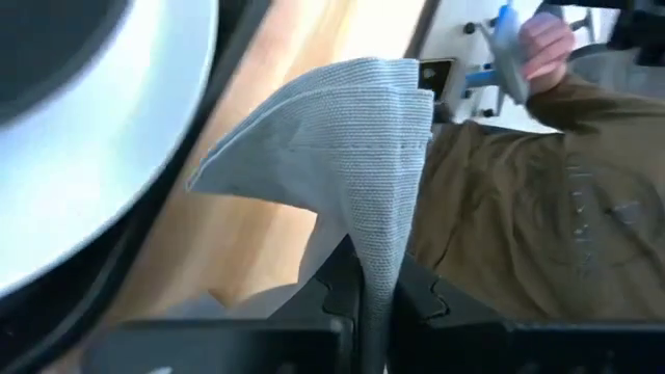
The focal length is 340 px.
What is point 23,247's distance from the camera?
0.13m

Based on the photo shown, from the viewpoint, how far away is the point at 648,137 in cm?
56.5

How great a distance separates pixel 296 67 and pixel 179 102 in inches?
3.82

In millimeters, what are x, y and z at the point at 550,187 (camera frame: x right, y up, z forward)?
(381, 6, 593)

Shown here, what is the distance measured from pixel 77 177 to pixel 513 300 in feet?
2.03

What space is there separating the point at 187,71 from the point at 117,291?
0.375ft

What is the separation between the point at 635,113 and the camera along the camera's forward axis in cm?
60.4

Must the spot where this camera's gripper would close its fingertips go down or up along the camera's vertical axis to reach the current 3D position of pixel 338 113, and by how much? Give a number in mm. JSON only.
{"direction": "up", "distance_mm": 37}

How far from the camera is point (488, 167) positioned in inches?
25.34

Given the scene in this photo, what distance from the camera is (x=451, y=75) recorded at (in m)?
0.27

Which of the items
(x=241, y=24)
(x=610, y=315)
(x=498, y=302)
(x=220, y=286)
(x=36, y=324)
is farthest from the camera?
(x=498, y=302)

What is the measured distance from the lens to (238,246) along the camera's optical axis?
0.711 ft

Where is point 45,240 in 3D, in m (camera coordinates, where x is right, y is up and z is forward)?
(-0.113, -0.019, 0.130)

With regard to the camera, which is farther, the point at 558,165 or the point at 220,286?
the point at 558,165

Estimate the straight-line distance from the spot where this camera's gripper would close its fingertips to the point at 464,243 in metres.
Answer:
0.56

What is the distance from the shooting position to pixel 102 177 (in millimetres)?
140

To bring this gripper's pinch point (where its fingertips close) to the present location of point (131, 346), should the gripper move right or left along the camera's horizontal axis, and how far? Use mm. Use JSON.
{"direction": "left", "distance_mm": 32}

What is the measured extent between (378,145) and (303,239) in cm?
18.7

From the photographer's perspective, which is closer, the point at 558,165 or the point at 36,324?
the point at 36,324

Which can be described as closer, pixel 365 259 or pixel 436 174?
pixel 365 259

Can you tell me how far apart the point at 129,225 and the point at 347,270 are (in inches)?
5.24

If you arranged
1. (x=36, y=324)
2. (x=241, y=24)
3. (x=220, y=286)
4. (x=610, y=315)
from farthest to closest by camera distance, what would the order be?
(x=610, y=315) → (x=220, y=286) → (x=241, y=24) → (x=36, y=324)

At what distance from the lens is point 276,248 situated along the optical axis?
0.782 feet

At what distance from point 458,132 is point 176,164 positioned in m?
0.65

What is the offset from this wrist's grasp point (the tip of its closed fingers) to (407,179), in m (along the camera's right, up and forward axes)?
(0.007, 0.022, -0.032)

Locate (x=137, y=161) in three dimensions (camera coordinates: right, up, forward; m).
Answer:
(-0.086, 0.013, 0.146)

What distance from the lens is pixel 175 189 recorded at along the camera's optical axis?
183mm
